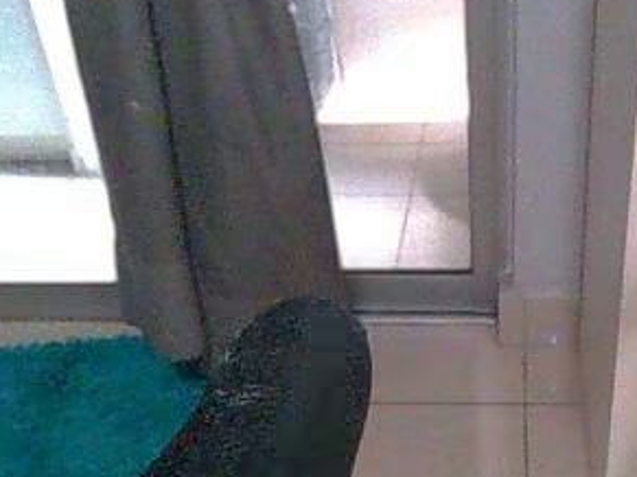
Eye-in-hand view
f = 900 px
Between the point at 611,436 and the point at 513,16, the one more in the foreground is the point at 611,436.
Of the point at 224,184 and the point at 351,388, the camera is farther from the point at 224,184.
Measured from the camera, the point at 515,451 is 113 cm away.
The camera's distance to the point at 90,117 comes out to 104 cm.
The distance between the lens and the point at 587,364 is 111 cm.
